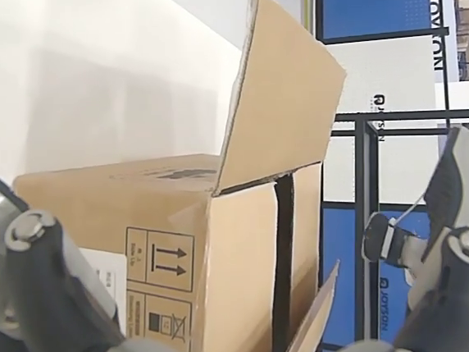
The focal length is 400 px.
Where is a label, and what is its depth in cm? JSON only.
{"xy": [157, 256], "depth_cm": 23.5}
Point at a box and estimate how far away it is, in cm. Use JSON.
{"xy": [219, 238], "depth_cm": 24.0}
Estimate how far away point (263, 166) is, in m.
0.307
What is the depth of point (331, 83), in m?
0.439
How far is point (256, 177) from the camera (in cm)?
29.8
